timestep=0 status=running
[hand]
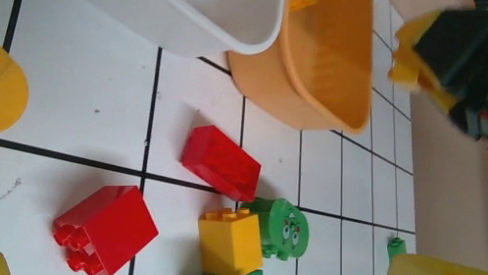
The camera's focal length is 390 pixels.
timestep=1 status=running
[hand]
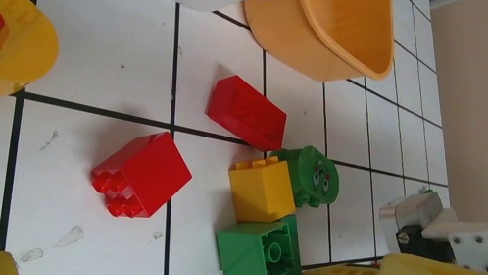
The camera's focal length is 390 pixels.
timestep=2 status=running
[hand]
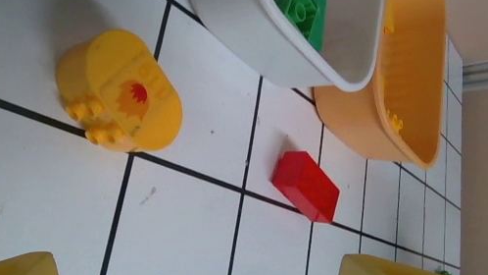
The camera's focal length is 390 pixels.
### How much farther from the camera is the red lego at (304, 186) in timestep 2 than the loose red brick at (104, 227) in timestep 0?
100mm.

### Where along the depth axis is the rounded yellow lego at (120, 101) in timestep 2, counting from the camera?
179mm.

